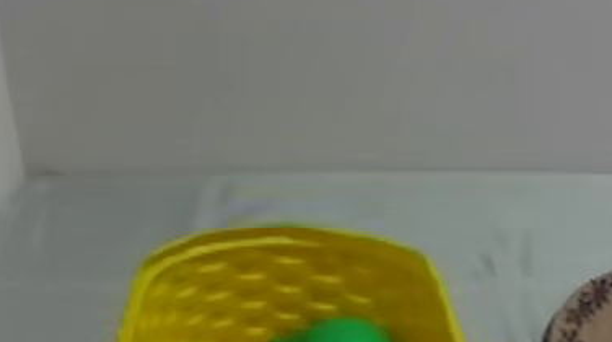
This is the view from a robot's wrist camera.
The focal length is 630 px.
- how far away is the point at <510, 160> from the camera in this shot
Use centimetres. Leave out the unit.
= 68.9
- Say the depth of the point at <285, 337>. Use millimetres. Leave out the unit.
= 418
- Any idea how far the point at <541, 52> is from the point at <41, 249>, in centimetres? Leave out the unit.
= 55.3
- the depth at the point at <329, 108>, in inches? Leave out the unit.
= 26.5
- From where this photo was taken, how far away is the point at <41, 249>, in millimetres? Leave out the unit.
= 568
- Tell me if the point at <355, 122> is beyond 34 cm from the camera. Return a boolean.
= True
